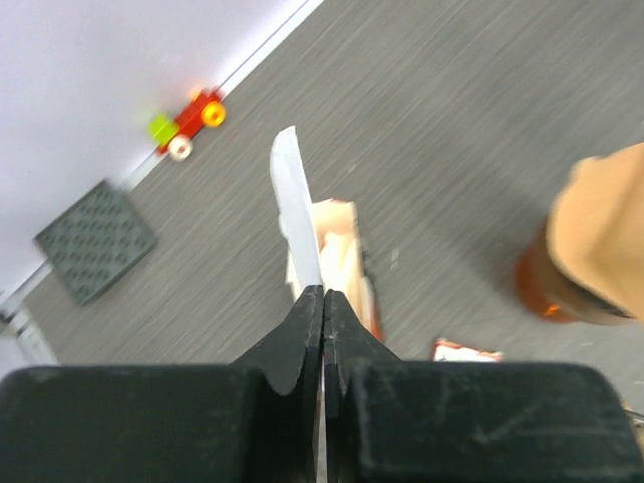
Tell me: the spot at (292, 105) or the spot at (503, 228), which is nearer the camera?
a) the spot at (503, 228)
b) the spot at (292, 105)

a) the spot at (503, 228)

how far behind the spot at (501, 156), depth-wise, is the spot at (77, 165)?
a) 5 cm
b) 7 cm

b) 7 cm

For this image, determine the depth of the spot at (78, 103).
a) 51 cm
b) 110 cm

a) 51 cm

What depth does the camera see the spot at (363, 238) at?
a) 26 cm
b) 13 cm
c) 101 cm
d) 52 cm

d) 52 cm

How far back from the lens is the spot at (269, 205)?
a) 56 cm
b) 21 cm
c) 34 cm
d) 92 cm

a) 56 cm

